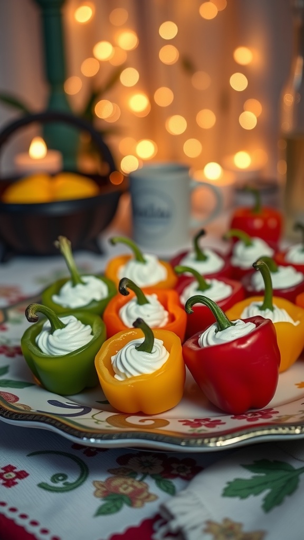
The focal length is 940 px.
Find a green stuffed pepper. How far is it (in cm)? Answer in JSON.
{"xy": [62, 349], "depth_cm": 64.8}
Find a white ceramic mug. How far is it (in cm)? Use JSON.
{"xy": [165, 205], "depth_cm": 94.2}
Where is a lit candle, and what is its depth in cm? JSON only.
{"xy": [38, 159], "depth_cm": 106.4}
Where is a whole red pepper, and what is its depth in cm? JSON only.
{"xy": [235, 363], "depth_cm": 61.1}
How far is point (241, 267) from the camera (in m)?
0.796
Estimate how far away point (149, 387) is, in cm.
61.1
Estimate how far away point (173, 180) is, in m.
0.931
